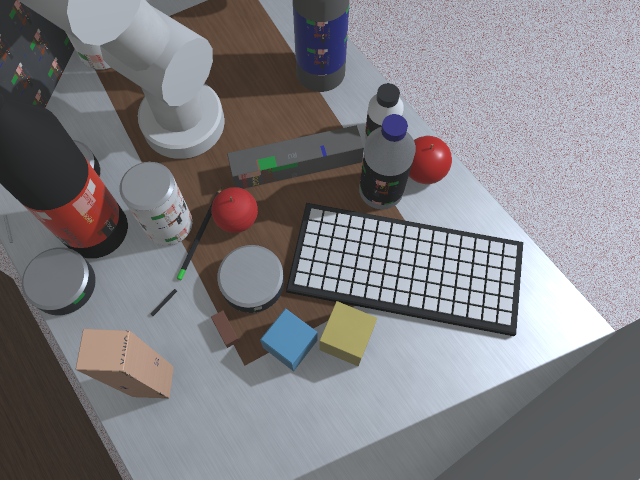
what depth is the box at x=124, y=363 at
[1] 123.0 centimeters [2] 57.5 centimeters
Answer: 2
Please report the distance between the lens and the can at x=58, y=281.
[1] 47.8 centimeters [2] 77.0 centimeters
Answer: 2
How do the spot at pixel x=532, y=162 and the block at x=225, y=329 compare, which is closer to the camera?
[1] the spot at pixel x=532, y=162 [2] the block at x=225, y=329
Answer: 2
Can you tell how far the spot at pixel x=168, y=201 is from the camera?
[1] 151.7 centimeters [2] 72.6 centimeters
Answer: 2
